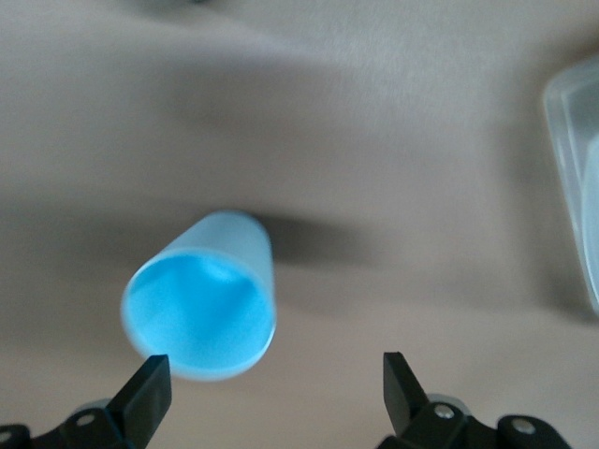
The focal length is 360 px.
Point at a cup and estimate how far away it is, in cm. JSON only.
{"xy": [198, 306], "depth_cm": 24.1}
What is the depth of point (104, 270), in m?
0.27
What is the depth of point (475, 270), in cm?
26.2
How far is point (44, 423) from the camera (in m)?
0.33
